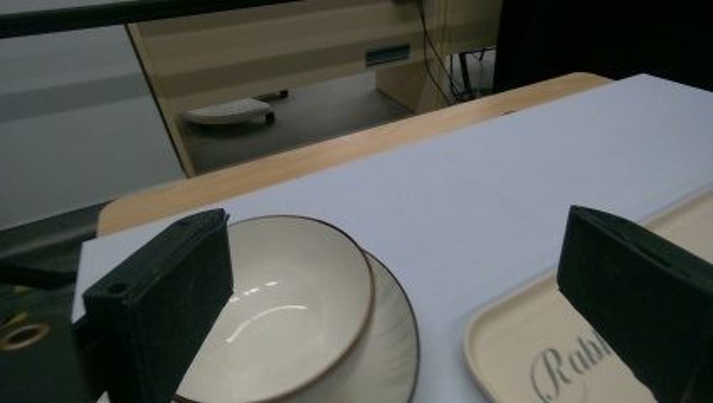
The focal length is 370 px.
Checking the point at (83, 214) against the point at (338, 304), the one with less depth is the point at (338, 304).
Checking the point at (586, 306) against the point at (259, 54), the one with less depth is the point at (586, 306).
The Euclidean distance from the point at (83, 214) to the point at (683, 178) measures 62.7 inches.
Judging by eye, the point at (683, 178) is 14.2 inches from the camera.
